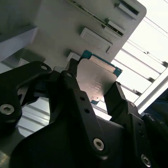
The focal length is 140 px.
Can you see whether point x=2, y=62 or the cpu at x=94, y=86 is farther from the camera? Tell me briefly.

Between point x=2, y=62 and the cpu at x=94, y=86, the more distant from the lens is point x=2, y=62.

As seen in the photo, which lies farther from the camera: point x=53, y=80 or point x=114, y=30? Tell me briefly.

Of point x=53, y=80 and point x=114, y=30, the camera is farther from point x=114, y=30.

Please report the distance between the lens and point x=120, y=7. Tell me briefly.

The estimated depth of point x=120, y=7 from the camera is 19.5 cm.

From where this photo was taken, how far away is point x=123, y=34? Tell me briefly.

From where the picture was taken, point x=123, y=34 is about 21.3 cm away.

